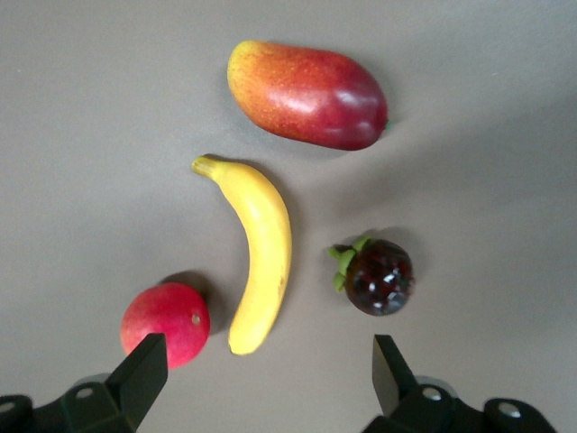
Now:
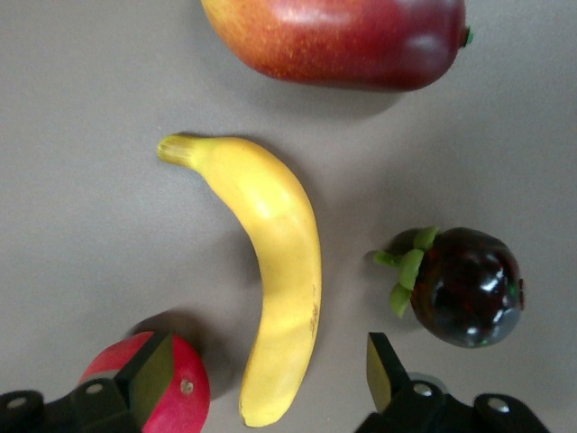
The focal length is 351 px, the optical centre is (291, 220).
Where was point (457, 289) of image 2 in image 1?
[369, 278]
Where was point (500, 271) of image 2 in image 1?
[397, 270]
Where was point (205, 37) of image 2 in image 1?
[229, 94]
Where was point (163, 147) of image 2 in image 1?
[195, 164]
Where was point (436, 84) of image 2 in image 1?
[379, 142]
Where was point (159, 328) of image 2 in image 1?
[180, 281]
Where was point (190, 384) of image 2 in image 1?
[198, 318]
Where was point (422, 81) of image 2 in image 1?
[359, 146]
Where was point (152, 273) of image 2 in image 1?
[179, 244]
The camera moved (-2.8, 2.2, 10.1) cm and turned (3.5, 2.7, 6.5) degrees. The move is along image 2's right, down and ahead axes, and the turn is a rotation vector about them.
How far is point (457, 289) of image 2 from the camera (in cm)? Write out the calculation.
Match in image 1: (369, 278)
Lens distortion: small
Without the rotation = (369, 278) rotated by (-3.5, -2.7, -6.5) degrees = (360, 291)
Disparity in x = 360 - 457 = -97 px
Pixels from centre = 360 - 291 = 69 px
Depth = (focal length * move right - pixels from centre * move ahead) / disparity = (351 * (-2.8) - 69 * 10.1) / (-97) = (-982.8 - 696.9) / (-97) = -1679.7 / (-97) = 17.3 cm
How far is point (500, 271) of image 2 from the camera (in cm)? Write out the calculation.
Match in image 1: (397, 270)
Lens distortion: small
Without the rotation = (397, 270) rotated by (-3.5, -2.7, -6.5) degrees = (386, 280)
Disparity in x = 386 - 500 = -114 px
Pixels from centre = 386 - 291 = 95 px
Depth = (focal length * move right - pixels from centre * move ahead) / disparity = (351 * (-2.8) - 95 * 10.1) / (-114) = (-982.8 - 959.5) / (-114) = -1942.3 / (-114) = 17.0 cm
